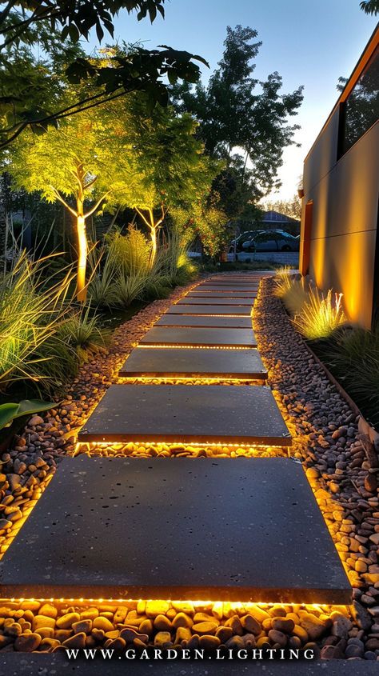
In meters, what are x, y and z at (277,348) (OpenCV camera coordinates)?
(0.90, 0.11, 4.88)

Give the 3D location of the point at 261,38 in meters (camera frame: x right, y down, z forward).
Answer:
(2.96, -12.35, 19.86)

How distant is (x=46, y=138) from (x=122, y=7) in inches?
142

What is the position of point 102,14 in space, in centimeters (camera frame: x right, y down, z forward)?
(-32, -119, 176)

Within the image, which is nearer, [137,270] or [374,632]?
[374,632]

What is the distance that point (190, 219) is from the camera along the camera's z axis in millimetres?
14172

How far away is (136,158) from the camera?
16.8 ft

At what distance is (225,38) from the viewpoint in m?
20.0

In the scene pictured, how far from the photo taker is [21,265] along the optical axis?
148 inches

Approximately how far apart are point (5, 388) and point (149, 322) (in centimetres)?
307

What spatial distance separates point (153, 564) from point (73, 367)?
2.41 meters

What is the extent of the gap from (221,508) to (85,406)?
5.22 ft

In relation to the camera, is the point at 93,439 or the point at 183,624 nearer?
the point at 183,624

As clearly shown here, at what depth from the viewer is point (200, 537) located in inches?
64.5

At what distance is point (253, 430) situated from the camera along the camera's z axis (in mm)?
2521

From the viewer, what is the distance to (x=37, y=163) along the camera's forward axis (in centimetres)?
551

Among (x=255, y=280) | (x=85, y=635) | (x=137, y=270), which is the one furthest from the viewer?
(x=255, y=280)

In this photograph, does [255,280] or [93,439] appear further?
[255,280]

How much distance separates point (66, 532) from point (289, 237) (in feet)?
80.1

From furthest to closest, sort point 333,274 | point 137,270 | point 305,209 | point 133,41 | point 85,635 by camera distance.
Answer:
point 305,209, point 137,270, point 333,274, point 133,41, point 85,635

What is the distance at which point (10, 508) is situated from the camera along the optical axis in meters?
1.95

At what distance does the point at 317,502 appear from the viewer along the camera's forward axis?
191 centimetres

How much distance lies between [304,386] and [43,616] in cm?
269
